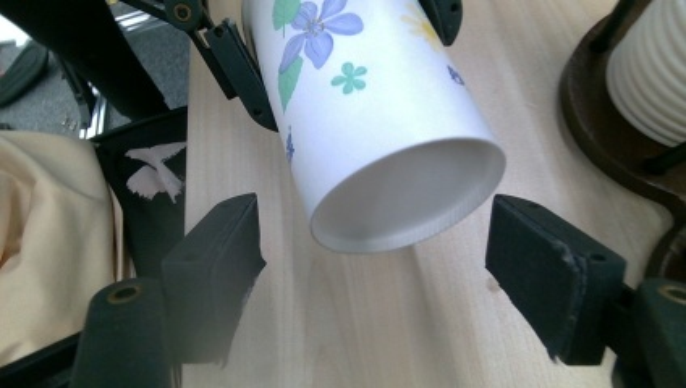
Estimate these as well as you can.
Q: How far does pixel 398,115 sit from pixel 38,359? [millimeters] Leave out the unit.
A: 78
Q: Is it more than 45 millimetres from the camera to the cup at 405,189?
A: Yes.
